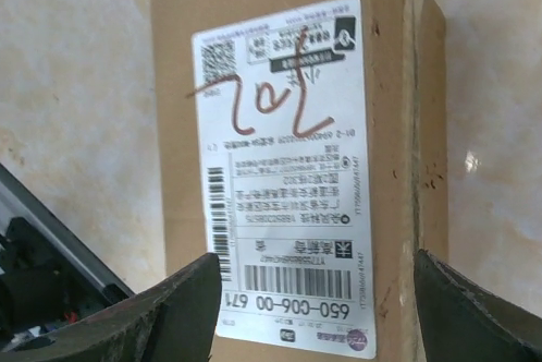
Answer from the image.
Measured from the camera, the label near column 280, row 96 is 16 cm away.
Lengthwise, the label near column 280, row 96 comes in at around 13 cm.
